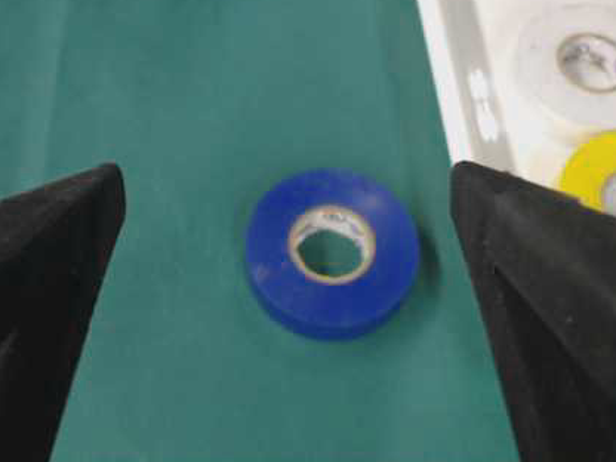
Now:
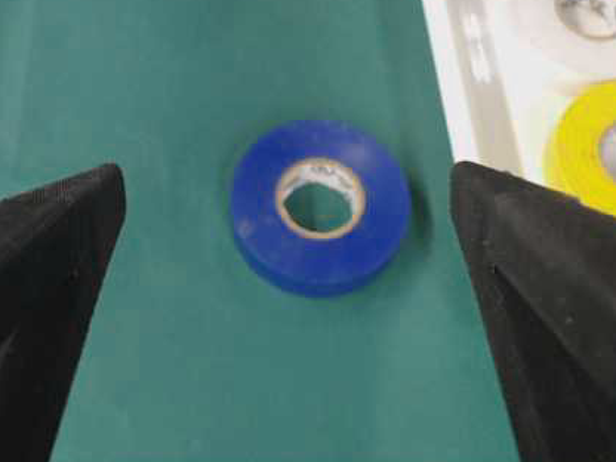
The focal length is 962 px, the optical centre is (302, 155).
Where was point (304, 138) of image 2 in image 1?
[316, 186]
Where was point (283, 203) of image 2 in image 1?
[296, 249]
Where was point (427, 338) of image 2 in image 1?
[436, 380]
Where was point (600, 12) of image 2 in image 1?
[601, 66]
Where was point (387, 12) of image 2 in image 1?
[395, 67]
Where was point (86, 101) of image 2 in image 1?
[107, 152]
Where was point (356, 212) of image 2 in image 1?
[366, 258]
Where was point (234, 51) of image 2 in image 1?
[249, 104]
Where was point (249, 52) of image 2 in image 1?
[263, 105]
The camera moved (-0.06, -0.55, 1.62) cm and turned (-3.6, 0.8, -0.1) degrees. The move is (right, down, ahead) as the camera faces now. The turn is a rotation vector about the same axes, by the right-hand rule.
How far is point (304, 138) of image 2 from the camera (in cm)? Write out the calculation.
Match in image 1: (316, 186)
Lens distortion: small
Without the rotation = (316, 186) rotated by (3.6, -0.8, 0.1) degrees = (303, 126)
Shift in y = 126 - 138 = -12 px
Pixels from centre = 126 - 155 = -29 px
Depth = (focal length * move down - pixels from centre * move ahead) / shift = (962 * (-0.55) - (-29) * 1.62) / (-12) = (-529.1 - (-46.98)) / (-12) = -482.12 / (-12) = 40.2 cm
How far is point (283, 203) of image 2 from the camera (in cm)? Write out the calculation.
Match in image 1: (296, 249)
Lens distortion: small
Without the rotation = (296, 249) rotated by (3.6, -0.8, 0.1) degrees = (283, 188)
Shift in y = 188 - 203 = -15 px
Pixels from centre = 188 - 155 = 33 px
Depth = (focal length * move down - pixels from centre * move ahead) / shift = (962 * (-0.55) - 33 * 1.62) / (-15) = (-529.1 - 53.46) / (-15) = -582.56 / (-15) = 38.8 cm
